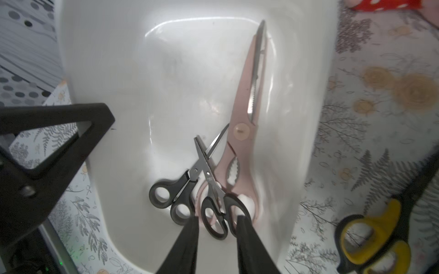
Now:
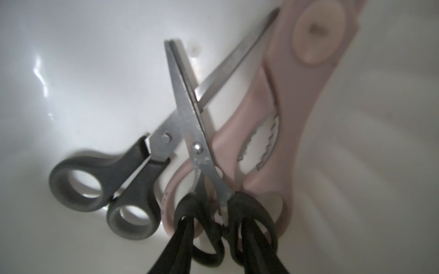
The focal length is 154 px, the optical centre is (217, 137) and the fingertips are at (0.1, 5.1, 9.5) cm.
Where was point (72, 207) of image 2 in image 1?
[156, 206]
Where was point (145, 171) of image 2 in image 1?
[188, 185]
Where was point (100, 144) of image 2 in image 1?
[169, 175]
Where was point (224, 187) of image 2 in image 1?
[221, 191]
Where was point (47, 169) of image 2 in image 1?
[148, 188]
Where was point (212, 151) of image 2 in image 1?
[214, 174]
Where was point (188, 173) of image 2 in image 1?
[206, 186]
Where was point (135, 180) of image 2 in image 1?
[183, 190]
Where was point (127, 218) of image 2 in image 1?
[180, 215]
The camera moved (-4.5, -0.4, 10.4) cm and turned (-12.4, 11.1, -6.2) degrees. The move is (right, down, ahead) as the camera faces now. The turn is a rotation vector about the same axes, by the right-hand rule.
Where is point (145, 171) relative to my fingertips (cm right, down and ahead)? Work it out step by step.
In image 1: (188, 185)
Lens distortion: small, but non-square pixels can throw off triangulation
Estimated depth ~ 8.7 cm
Right of the camera = (x - centre x) * depth / focal length = (145 - 217) * 8.7 / 154 = -4.1 cm
Down from the camera = (y - centre y) * depth / focal length = (171 - 137) * 8.7 / 154 = 1.9 cm
Offset = (right, down, depth) - fingertips = (-4.1, 1.9, 8.7) - (0.1, 5.1, 9.5) = (-4.2, -3.2, -0.8) cm
If I closed now, would that point be between the fingertips? no
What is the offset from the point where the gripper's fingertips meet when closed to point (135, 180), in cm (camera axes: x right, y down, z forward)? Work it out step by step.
In image 1: (183, 190)
Lens distortion: small, but non-square pixels can throw off triangulation
Estimated depth ~ 9.0 cm
Right of the camera ~ -4.8 cm
Down from the camera ~ 2.3 cm
Offset = (right, down, depth) - fingertips = (-4.8, 2.3, 9.0) - (0.1, 5.1, 9.5) = (-4.9, -2.8, -0.5) cm
If I closed now, would that point be between the fingertips? no
